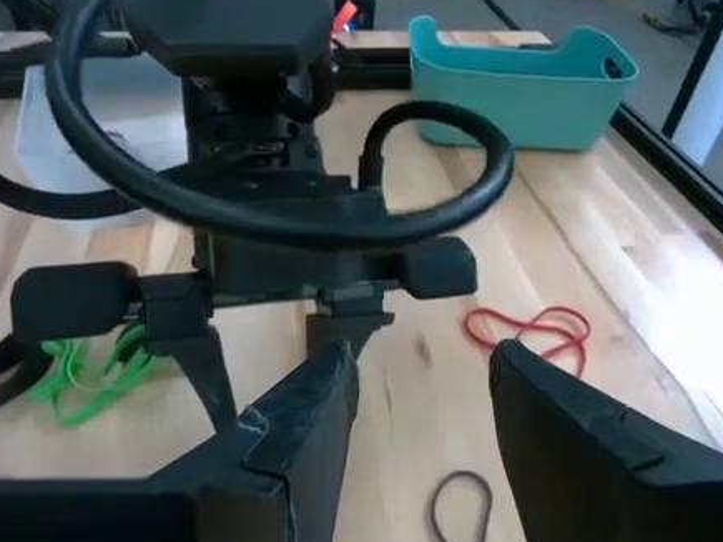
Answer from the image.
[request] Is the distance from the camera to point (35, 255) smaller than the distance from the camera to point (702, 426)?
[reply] Nope.
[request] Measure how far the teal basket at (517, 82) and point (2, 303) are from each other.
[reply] 41.6 cm.
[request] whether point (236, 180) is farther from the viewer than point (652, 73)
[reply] Nope.
